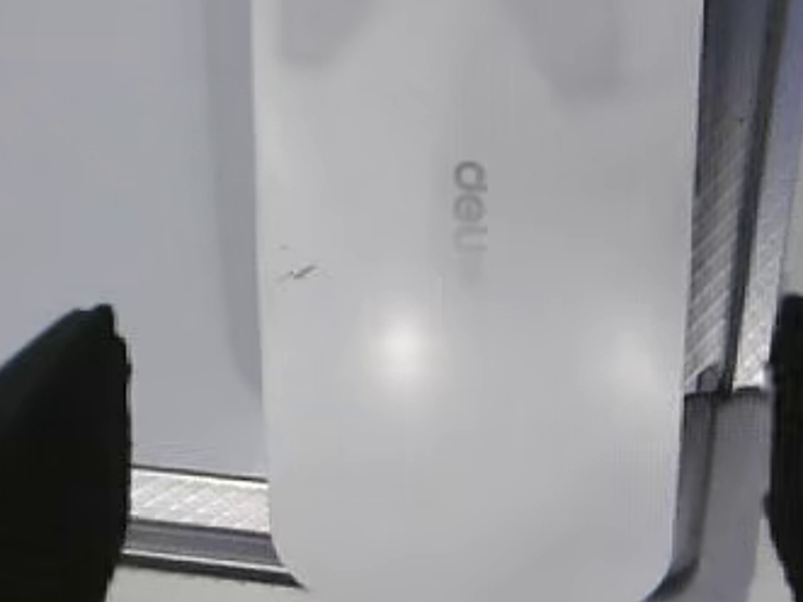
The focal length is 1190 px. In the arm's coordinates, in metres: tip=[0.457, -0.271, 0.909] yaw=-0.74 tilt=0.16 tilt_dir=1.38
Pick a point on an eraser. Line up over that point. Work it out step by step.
Eraser: at (474, 171)
Going straight down, the gripper lands at: (466, 186)
Gap right in the image ≈ 0.001 m
Gap up in the image ≈ 0.002 m
Image right, in the arm's axes = (cos(yaw), sin(yaw)) = (cos(-0.74), sin(-0.74)) = (0.738, -0.674)
Image up, in the arm's axes = (-sin(yaw), cos(yaw)) = (0.674, 0.738)
Move = gap right · image right + gap up · image up = 0.001 · (0.738, -0.674) + 0.002 · (0.674, 0.738) = (0.002, 0.001) m
Target = tip + move = (0.457, -0.271) + (0.002, 0.001) = (0.459, -0.270) m
Length of the move = √(0.002² + 0.001²) = 0.002 m
Lined up before moving (within 0.02 m)? 0.002 < 0.02, so yes
